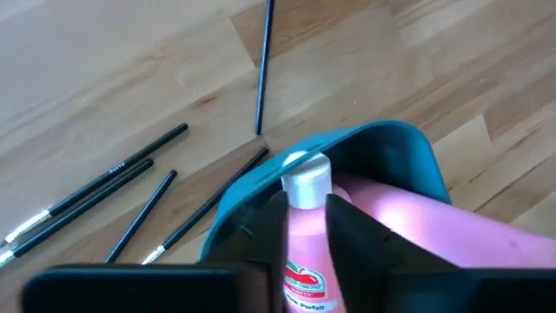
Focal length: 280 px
The correct sideways move for the gripper to line up with the pink bottle at x=429, y=217 is to the right.
Since the white cap at x=307, y=181 won't move, the pink bottle at x=429, y=217 must go to the left in the image to meet it.
